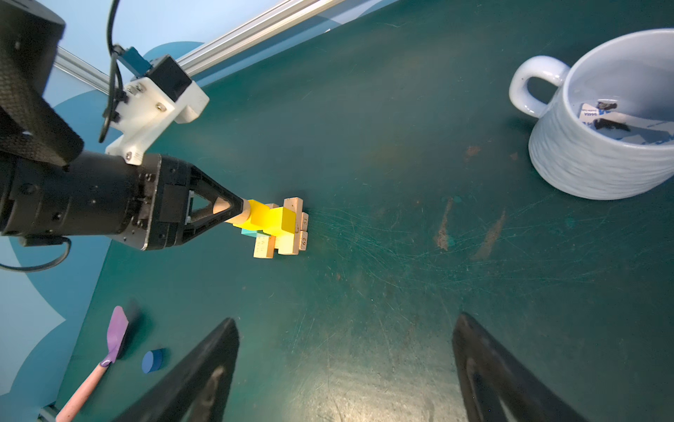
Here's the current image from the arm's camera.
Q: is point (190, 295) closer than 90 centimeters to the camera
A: yes
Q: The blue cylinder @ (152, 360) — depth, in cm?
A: Close to 39.4 centimeters.
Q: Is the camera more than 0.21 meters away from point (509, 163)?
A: yes
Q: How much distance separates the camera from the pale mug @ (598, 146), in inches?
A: Somewhere near 6.7 inches.
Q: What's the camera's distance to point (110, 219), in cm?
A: The camera is 16.7 centimeters from point (110, 219).
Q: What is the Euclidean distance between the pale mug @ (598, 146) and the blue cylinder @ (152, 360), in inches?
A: Approximately 24.3 inches.
